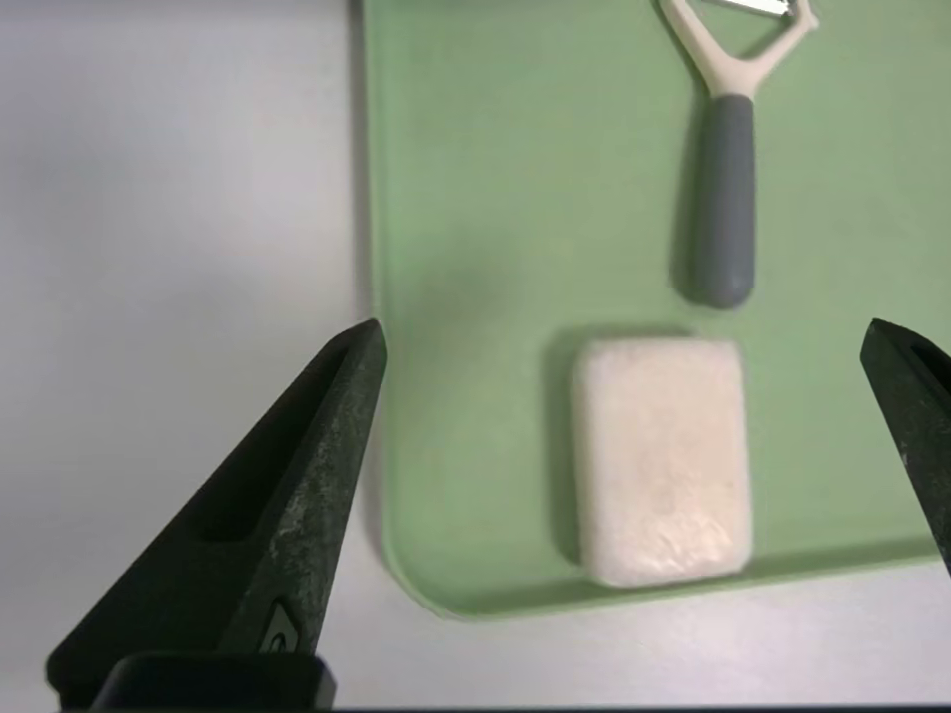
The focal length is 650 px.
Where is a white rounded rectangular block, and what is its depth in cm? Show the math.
Position in the image: (659, 408)
Edge pixels: (654, 338), (669, 582)
Apparent size = √((669 − 654)² + (582 − 338)²) = 244 px
True size ≈ 8.6 cm
Depth = focal length × true size ÷ apparent size = 650 × 8.6 ÷ 244 = 22.9 cm
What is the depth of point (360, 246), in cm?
23.9
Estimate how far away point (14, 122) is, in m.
0.216
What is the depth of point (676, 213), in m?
0.268
